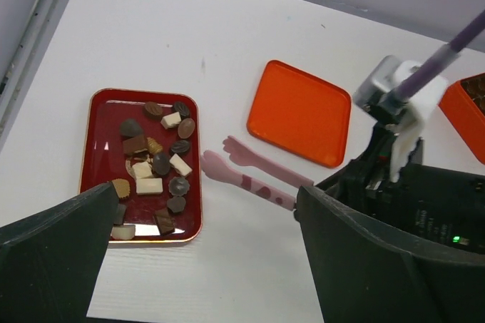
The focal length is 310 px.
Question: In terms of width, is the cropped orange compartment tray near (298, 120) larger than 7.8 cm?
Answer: Yes.

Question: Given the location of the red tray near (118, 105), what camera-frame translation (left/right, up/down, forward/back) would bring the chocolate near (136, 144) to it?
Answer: 4.1 cm to the left, 6.4 cm up, 4.2 cm forward.

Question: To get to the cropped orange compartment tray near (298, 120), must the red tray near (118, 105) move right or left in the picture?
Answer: Right.

